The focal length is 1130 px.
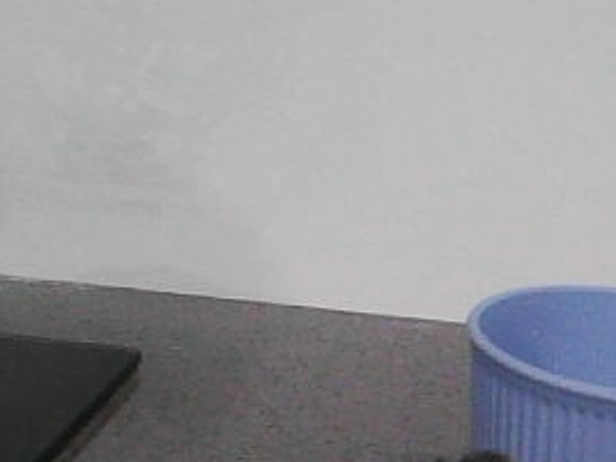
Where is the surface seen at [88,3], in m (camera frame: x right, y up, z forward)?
(-0.110, 0.115, 0.593)

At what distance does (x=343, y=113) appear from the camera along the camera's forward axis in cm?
58.6

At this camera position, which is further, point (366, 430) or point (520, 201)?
point (520, 201)

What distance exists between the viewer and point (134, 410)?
1.586ft

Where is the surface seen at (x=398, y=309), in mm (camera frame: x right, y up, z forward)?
(49, -42, 612)

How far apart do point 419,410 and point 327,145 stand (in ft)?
0.530

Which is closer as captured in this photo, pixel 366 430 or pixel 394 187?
pixel 366 430

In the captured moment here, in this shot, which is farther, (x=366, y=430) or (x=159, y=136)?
(x=159, y=136)

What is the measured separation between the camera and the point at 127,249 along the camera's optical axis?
0.628 m

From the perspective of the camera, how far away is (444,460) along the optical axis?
17.85 inches

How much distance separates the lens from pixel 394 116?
0.582 m

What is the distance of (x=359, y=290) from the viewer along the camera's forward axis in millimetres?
613

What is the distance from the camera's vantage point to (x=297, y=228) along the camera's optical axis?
1.997 feet

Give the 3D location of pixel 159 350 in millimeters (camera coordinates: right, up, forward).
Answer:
(-69, -56, 545)

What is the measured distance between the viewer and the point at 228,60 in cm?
58.9

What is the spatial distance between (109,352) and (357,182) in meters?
0.158

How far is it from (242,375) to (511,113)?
190 mm

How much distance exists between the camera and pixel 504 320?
303 millimetres

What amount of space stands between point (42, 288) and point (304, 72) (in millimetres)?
179

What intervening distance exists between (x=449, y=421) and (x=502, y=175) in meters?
0.152

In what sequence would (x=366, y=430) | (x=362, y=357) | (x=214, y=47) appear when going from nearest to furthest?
(x=366, y=430) < (x=362, y=357) < (x=214, y=47)

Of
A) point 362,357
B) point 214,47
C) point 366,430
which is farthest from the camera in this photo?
point 214,47

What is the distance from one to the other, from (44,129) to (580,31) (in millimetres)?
282
